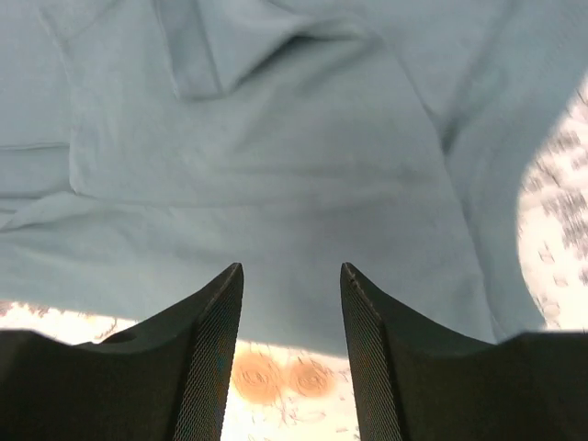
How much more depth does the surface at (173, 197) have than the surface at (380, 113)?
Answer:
50 mm
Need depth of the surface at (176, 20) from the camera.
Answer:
221 mm
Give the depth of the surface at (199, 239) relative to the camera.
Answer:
250 mm
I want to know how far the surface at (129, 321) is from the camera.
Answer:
288 mm
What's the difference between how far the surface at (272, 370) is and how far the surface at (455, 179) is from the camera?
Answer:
63 mm
